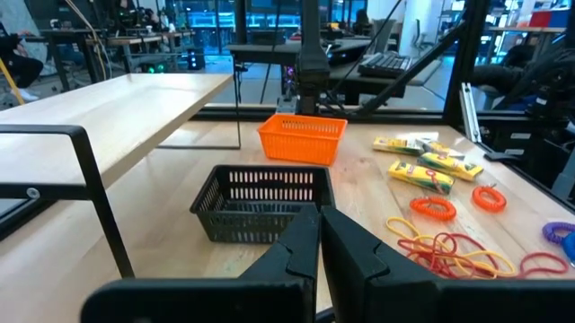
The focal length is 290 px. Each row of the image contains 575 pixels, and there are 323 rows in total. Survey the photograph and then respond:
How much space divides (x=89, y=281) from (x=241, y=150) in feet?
1.160

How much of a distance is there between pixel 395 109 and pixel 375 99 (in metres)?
0.087

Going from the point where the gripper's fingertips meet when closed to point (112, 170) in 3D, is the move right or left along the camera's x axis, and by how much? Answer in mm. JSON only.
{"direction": "left", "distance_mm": 133}

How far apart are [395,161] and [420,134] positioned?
186mm

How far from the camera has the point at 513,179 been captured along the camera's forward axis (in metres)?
0.486

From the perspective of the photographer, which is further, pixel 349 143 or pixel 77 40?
pixel 77 40

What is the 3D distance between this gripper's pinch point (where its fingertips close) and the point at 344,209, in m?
0.309

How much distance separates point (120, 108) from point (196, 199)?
0.445 ft

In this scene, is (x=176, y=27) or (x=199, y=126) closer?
(x=199, y=126)

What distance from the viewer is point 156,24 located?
11.864 ft

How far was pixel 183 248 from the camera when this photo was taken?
337mm

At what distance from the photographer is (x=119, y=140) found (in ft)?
0.794

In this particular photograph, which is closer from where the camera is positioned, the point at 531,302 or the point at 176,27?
the point at 531,302

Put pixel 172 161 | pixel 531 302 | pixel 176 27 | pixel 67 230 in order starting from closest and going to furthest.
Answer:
pixel 531 302 → pixel 67 230 → pixel 172 161 → pixel 176 27

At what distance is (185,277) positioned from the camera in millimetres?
298

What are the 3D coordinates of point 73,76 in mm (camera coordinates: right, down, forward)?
(-2451, -995, 3257)

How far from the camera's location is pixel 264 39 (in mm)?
1166

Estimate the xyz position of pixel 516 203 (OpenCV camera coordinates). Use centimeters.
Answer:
(33.2, 5.7, 42.2)

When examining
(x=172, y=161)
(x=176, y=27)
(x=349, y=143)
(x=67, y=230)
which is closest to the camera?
(x=67, y=230)

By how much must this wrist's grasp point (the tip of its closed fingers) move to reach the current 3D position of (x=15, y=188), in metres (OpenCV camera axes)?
(-0.180, -0.004, 0.069)

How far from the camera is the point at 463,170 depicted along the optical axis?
1.574ft

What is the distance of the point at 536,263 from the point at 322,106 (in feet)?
1.896

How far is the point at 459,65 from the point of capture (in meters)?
0.677

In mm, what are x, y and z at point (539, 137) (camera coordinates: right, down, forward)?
(646, -69, 744)

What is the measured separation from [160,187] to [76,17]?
11.984 ft

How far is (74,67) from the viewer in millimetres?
3242

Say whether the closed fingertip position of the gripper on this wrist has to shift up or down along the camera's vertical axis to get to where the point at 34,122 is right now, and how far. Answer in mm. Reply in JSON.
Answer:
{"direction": "up", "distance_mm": 60}
